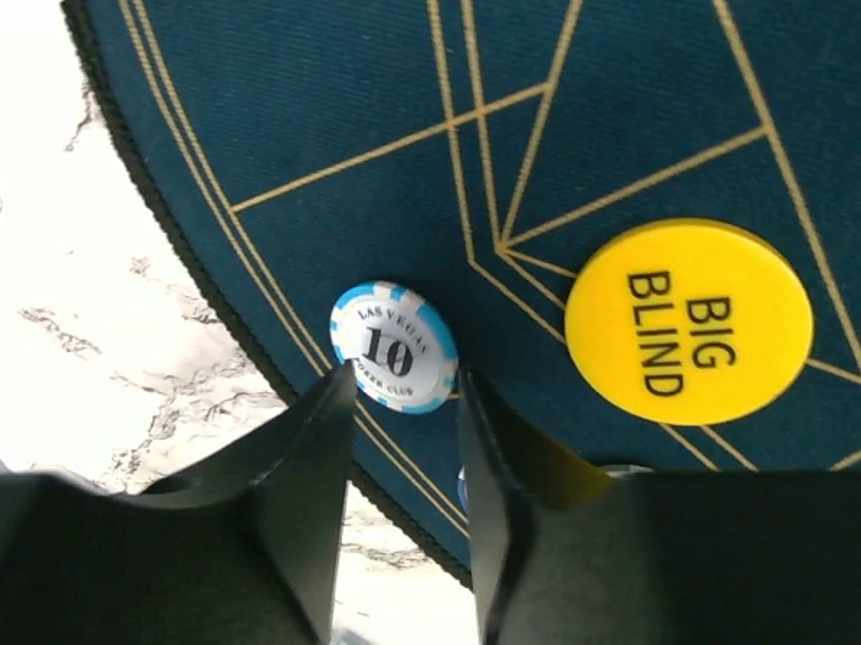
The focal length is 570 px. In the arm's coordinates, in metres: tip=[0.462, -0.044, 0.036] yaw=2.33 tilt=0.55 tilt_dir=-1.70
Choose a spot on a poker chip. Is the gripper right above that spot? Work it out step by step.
Poker chip: pixel (396, 339)
Spot straight below the gripper: (412, 370)
Offset right in the image ≈ -0.004 m
Offset up in the image ≈ 0.008 m
Image right, in the arm's axes = (cos(yaw), sin(yaw)) = (cos(2.33), sin(2.33)) = (-0.688, 0.725)
Image up, in the arm's axes = (-sin(yaw), cos(yaw)) = (-0.725, -0.688)
Move = offset right · image right + offset up · image up = -0.004 · (-0.688, 0.725) + 0.008 · (-0.725, -0.688) = (-0.003, -0.008) m
New position = tip + move = (0.462, -0.044) + (-0.003, -0.008) = (0.459, -0.052) m
Length of the move = √((-0.003)² + (-0.008)²) = 0.009 m
Lined up (within 0.02 m)? 0.009 < 0.02, so yes
